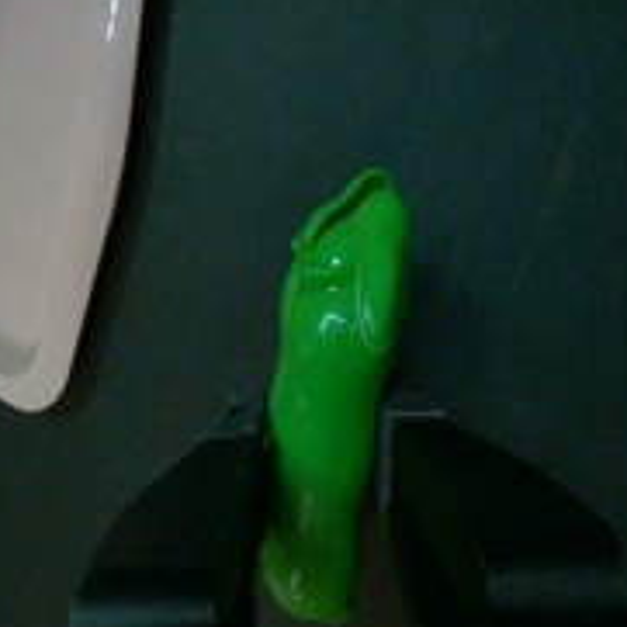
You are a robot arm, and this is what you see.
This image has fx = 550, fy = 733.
### camera to the spot at (226, 372) distance pls
No need to be exact. Say it as you would aloud.
Sixteen centimetres.

### Say the depth of the spot at (621, 25). No need to be exact. Say it as you would aloud.
Thirteen centimetres.

### The spot at (555, 268) — depth? No need to be exact. Say it as you would aloud.
Fourteen centimetres.

